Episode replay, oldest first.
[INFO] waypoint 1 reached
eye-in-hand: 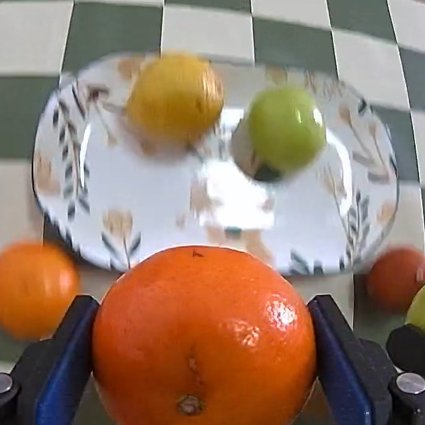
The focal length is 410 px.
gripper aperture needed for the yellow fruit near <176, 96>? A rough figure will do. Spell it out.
six centimetres
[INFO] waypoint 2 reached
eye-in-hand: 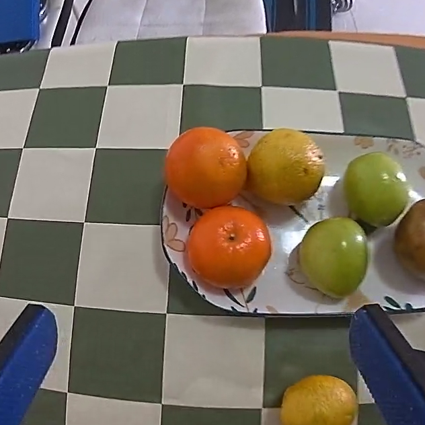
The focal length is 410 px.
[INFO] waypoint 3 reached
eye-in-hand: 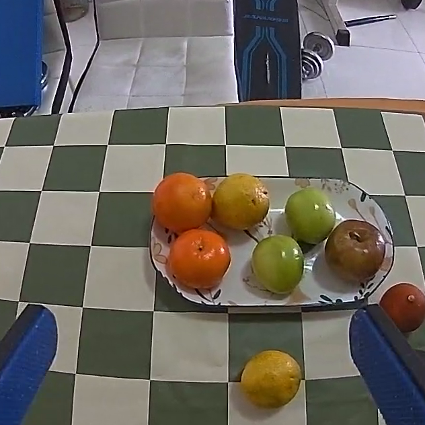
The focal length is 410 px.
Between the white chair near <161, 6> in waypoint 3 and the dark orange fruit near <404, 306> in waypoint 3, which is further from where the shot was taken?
the white chair
